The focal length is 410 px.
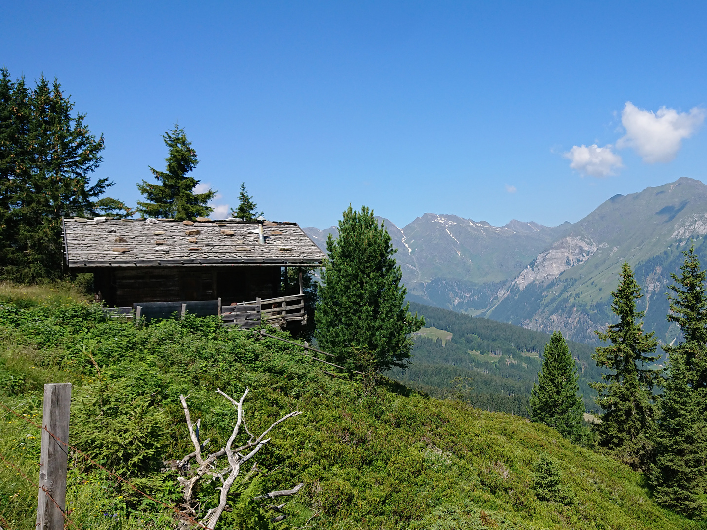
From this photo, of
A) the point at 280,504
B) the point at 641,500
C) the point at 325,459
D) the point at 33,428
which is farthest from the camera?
the point at 641,500

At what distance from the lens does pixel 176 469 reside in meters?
6.72

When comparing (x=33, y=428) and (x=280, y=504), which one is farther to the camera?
(x=280, y=504)

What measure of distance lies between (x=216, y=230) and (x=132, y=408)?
1826 centimetres

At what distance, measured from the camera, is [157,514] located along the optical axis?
5733mm

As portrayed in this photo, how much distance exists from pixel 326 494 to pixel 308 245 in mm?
16662

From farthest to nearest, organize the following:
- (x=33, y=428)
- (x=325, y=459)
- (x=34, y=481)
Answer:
1. (x=325, y=459)
2. (x=33, y=428)
3. (x=34, y=481)

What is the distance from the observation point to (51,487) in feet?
13.7

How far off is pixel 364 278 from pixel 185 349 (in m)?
8.92

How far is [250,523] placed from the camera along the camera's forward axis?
5.60 metres

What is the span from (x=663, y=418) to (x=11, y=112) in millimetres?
44687

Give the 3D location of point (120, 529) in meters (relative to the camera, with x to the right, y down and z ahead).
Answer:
(-2.95, 3.34, 5.29)

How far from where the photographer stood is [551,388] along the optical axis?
1380 inches

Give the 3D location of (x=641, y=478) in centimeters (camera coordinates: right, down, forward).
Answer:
(1555, 1154, 2183)

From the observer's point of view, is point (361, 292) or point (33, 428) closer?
point (33, 428)

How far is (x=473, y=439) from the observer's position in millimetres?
16164

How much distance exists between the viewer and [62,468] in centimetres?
429

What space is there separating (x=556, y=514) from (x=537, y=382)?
28553 millimetres

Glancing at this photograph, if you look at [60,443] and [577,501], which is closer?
[60,443]

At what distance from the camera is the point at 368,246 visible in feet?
67.1

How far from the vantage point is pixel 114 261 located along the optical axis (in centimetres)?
1946

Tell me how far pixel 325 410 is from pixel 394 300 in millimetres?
8246

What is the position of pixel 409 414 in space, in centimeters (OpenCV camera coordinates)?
(218, 580, 1588)
